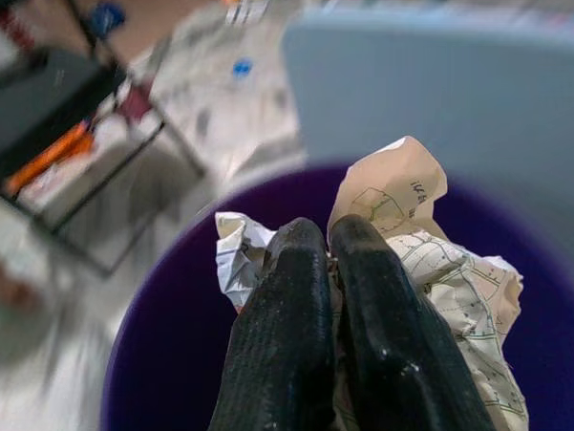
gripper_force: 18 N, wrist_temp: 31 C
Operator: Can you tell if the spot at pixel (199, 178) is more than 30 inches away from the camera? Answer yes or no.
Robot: Yes
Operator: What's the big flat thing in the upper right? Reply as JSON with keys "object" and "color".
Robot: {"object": "smooth panel-like surface, exact item unclear", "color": "pale blue"}
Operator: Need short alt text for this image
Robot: Gripper with crumpled paper over a purple container
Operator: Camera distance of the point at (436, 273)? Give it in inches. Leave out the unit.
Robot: 3.6
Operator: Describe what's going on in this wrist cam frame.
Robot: Two dark gripper fingers are over a round purple container, with crumpled printed paper at their tips. Behind it are a pale blue panel-like surface and a blurry, cluttered floor with a light covering. A dark object on thin metal legs stands at the left.
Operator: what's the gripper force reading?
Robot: 18 N
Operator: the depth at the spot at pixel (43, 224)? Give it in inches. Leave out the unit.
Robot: 37.1
